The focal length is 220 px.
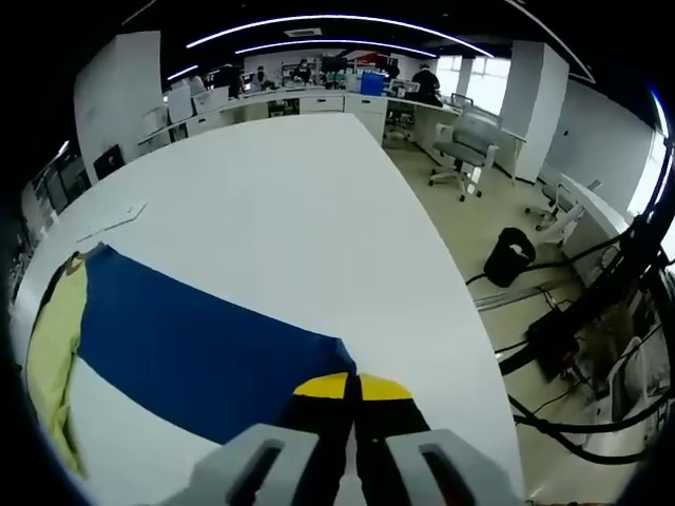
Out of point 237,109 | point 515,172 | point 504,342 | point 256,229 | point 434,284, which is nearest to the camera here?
point 434,284

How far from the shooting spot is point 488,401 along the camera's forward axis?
0.108 m

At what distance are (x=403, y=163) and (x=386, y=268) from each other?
242.0 cm

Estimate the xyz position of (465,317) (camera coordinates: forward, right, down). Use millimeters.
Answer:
(152, 90, 38)

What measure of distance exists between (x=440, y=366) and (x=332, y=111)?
211.5 cm

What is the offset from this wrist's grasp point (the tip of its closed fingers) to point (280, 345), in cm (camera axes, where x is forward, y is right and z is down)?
(0.2, -5.5, -0.7)

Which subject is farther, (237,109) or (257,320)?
(237,109)

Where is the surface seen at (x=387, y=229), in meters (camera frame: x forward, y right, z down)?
(0.216, 0.038, -0.040)

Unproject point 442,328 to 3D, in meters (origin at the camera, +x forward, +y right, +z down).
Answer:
(0.147, 0.067, 0.043)

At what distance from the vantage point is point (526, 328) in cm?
95.7

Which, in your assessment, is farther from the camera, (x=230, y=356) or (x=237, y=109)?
(x=237, y=109)

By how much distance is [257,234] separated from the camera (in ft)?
0.666

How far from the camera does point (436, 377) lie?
122 mm

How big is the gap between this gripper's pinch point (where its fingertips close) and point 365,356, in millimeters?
4

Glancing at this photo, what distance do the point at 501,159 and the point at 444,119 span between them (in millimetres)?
1314

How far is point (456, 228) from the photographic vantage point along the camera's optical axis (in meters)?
1.480

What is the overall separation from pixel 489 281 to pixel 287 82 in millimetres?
5336

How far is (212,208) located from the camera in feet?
0.773

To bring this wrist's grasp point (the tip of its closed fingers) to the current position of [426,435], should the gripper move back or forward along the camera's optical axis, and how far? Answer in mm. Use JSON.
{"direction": "back", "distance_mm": 75}

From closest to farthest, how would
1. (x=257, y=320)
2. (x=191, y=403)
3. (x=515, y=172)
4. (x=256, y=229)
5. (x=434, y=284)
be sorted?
1. (x=191, y=403)
2. (x=257, y=320)
3. (x=434, y=284)
4. (x=256, y=229)
5. (x=515, y=172)

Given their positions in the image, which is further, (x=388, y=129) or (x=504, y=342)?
(x=388, y=129)

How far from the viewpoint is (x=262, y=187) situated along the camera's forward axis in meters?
0.267

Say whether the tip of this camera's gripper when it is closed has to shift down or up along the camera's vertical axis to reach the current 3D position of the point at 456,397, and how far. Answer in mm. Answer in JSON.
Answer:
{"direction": "down", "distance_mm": 27}

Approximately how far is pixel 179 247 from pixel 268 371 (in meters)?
0.174

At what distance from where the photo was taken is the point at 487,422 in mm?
98

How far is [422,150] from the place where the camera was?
2601 millimetres

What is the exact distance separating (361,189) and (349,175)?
43 millimetres
